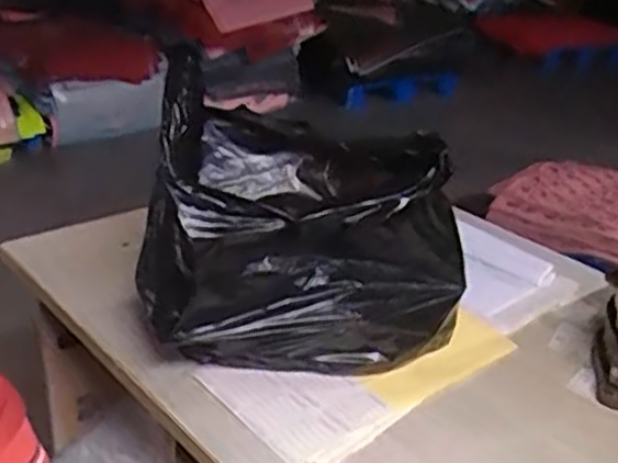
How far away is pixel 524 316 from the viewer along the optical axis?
1086 mm

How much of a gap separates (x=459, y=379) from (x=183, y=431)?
0.312 metres

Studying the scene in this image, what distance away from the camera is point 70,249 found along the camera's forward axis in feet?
3.755

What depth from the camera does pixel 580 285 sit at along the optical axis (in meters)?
1.074

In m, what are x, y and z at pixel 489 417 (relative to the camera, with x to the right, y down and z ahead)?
(0.198, 0.205, 0.879)

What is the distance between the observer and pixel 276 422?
0.829 m

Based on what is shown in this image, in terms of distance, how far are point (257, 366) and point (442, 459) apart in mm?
224

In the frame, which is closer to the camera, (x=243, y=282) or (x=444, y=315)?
(x=243, y=282)

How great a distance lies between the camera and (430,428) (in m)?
0.839

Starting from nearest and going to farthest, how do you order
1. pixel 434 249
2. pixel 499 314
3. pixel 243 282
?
pixel 243 282 < pixel 434 249 < pixel 499 314

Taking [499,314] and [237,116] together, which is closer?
[237,116]

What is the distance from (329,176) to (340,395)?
0.864 feet

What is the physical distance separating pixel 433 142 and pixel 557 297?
1.177ft

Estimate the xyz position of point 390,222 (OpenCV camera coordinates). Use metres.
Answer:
(0.090, -0.010, 0.883)

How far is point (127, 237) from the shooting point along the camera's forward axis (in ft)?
3.842

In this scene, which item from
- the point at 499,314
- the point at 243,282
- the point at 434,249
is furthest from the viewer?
the point at 499,314

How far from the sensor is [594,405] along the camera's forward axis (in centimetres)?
88.9

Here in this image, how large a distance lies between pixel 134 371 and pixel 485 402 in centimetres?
40.3

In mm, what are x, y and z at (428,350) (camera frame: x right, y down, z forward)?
(137, 136, 914)

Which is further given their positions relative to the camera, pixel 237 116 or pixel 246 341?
pixel 237 116

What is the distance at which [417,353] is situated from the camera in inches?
35.61

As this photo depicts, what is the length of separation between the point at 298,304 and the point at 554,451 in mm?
303

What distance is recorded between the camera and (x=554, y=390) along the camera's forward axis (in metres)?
0.922
